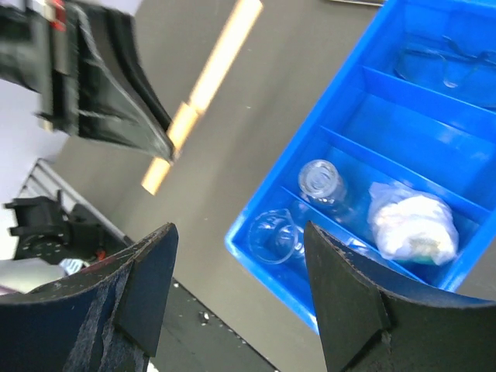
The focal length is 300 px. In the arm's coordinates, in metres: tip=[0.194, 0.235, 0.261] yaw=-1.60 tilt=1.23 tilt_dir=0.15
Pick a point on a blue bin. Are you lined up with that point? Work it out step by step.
Blue bin: pixel (405, 115)
Going straight down, the gripper lands at: (334, 264)
Gap right in the picture ≈ 0.101 m
Gap up in the picture ≈ 0.171 m
Picture right, in the arm's axes = (cos(yaw), sin(yaw)) = (cos(-1.60), sin(-1.60)) = (-0.029, -1.000)
Picture up, in the arm's axes = (-sin(yaw), cos(yaw)) = (1.000, -0.029)
Move = gap right × picture right + gap up × picture up = 0.101 × (-0.029, -1.000) + 0.171 × (1.000, -0.029) = (0.168, -0.106) m
New position = tip + move = (0.194, 0.235) + (0.168, -0.106) = (0.362, 0.129) m
Length of the move = √(0.168² + (-0.106)²) = 0.199 m
Lined up (within 0.02 m)? 0.199 ≥ 0.02, so no
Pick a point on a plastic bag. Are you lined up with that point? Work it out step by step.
Plastic bag: pixel (411, 221)
Going straight down, the gripper lands at: (334, 264)
Gap right in the picture ≈ 0.086 m
Gap up in the picture ≈ 0.036 m
Picture right, in the arm's axes = (cos(yaw), sin(yaw)) = (cos(-1.60), sin(-1.60)) = (-0.029, -1.000)
Picture up, in the arm's axes = (-sin(yaw), cos(yaw)) = (1.000, -0.029)
Move = gap right × picture right + gap up × picture up = 0.086 × (-0.029, -1.000) + 0.036 × (1.000, -0.029) = (0.034, -0.087) m
New position = tip + move = (0.194, 0.235) + (0.034, -0.087) = (0.228, 0.148) m
Length of the move = √(0.034² + (-0.087)²) = 0.093 m
Lined up (within 0.02 m)? 0.093 ≥ 0.02, so no
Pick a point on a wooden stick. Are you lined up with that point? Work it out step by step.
Wooden stick: pixel (243, 19)
Going straight down, the gripper lands at: (334, 264)
Gap right in the picture ≈ -0.003 m
Gap up in the picture ≈ 0.145 m
Picture right, in the arm's axes = (cos(yaw), sin(yaw)) = (cos(-1.60), sin(-1.60)) = (-0.029, -1.000)
Picture up, in the arm's axes = (-sin(yaw), cos(yaw)) = (1.000, -0.029)
Move = gap right × picture right + gap up × picture up = -0.003 × (-0.029, -1.000) + 0.145 × (1.000, -0.029) = (0.145, -0.001) m
New position = tip + move = (0.194, 0.235) + (0.145, -0.001) = (0.339, 0.234) m
Length of the move = √(0.145² + (-0.001)²) = 0.145 m
Lined up (within 0.02 m)? 0.145 ≥ 0.02, so no
